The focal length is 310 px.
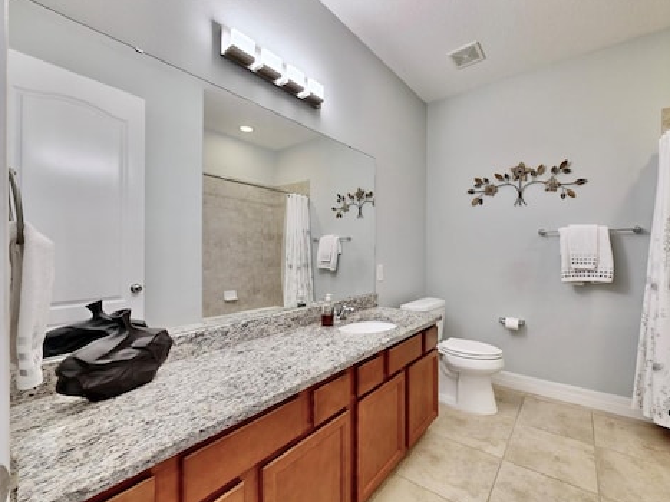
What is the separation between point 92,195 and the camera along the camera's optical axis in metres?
1.12

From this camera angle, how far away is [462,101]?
2.69 m

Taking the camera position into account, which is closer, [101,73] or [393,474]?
[101,73]

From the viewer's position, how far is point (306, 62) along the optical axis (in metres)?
1.83

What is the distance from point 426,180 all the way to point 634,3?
69.6 inches

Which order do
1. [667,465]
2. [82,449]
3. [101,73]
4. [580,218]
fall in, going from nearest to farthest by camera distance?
[82,449] < [101,73] < [667,465] < [580,218]

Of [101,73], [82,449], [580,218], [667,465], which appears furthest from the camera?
[580,218]

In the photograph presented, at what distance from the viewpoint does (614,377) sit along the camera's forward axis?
1.97m

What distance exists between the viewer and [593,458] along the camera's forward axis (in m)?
1.57

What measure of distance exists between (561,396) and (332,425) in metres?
2.10

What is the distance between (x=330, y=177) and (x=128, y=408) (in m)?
1.50

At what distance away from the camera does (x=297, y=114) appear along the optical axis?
70.5 inches

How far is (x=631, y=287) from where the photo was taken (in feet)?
6.26

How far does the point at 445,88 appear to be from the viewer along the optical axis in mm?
2643

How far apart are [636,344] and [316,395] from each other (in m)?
2.31

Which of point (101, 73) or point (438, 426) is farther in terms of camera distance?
point (438, 426)

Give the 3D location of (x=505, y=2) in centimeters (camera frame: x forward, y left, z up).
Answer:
(172, -104, 150)

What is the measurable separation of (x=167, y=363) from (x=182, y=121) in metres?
0.95

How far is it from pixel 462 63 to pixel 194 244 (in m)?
2.34

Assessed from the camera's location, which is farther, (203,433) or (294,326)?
(294,326)

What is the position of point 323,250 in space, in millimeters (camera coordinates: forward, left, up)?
(1967, 47, 6)

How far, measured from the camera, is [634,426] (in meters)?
1.80

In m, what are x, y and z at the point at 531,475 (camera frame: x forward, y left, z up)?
(1.50, -1.04, -1.18)
